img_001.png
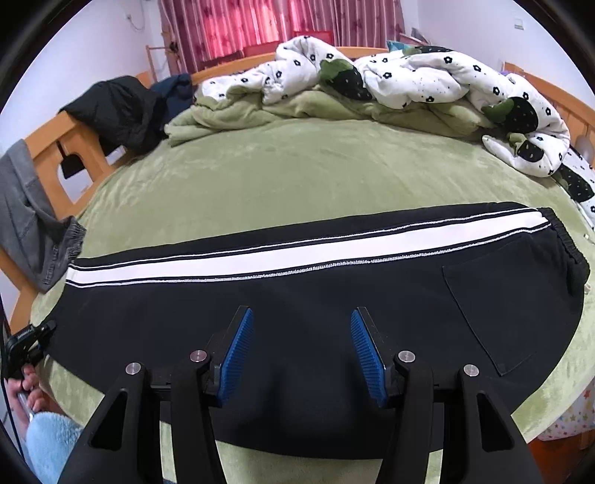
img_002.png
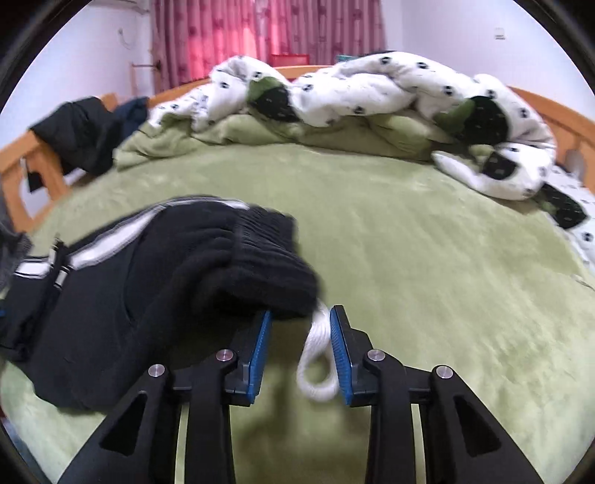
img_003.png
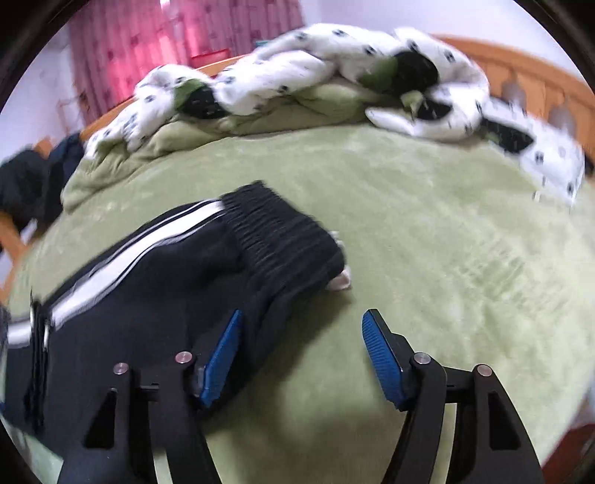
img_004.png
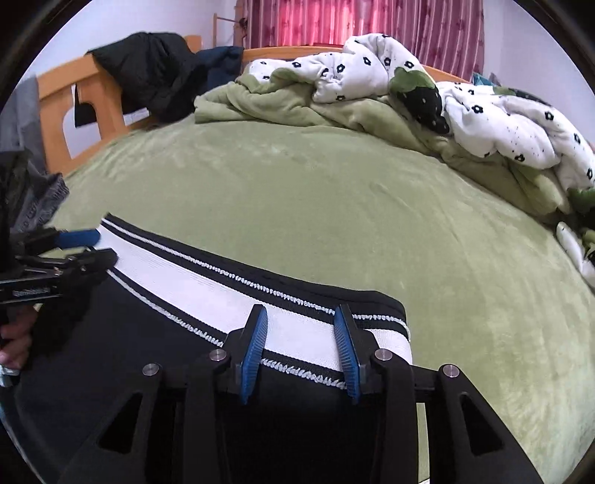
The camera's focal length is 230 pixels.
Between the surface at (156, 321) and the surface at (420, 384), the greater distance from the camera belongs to the surface at (156, 321).
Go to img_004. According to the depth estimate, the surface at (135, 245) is 17.7 centimetres from the camera.
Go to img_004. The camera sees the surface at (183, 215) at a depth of 25.9 centimetres.
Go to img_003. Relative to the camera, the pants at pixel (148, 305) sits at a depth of 15.9 centimetres.
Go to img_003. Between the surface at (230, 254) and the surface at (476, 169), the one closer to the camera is the surface at (230, 254).
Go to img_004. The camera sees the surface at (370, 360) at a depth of 7.8 centimetres.
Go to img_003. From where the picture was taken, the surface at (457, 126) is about 35.2 centimetres away.
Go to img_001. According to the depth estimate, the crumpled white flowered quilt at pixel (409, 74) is 42.4 centimetres from the camera.
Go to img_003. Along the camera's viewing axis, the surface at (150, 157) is 53.7 centimetres out.
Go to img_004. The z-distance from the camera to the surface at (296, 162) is 36.3 centimetres.
